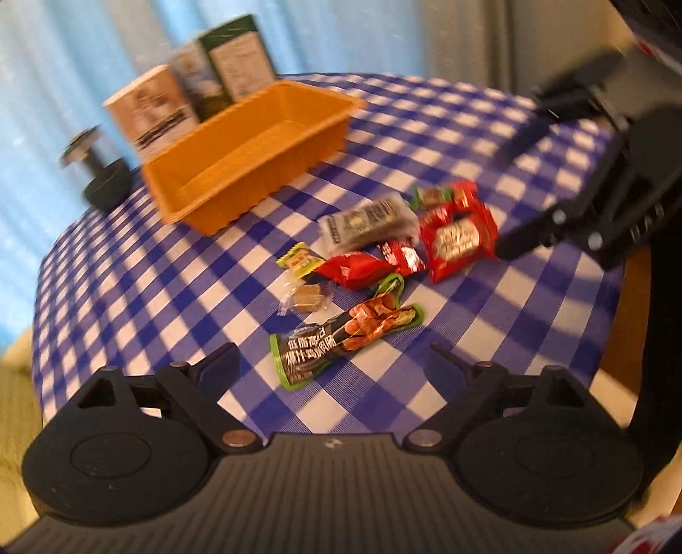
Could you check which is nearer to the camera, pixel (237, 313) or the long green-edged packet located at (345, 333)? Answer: The long green-edged packet located at (345, 333).
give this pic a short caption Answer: robot gripper facing wrapped snacks on a table
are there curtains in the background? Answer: yes, there are light blue curtains behind the table.
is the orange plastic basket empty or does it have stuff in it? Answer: the orange basket looks empty.
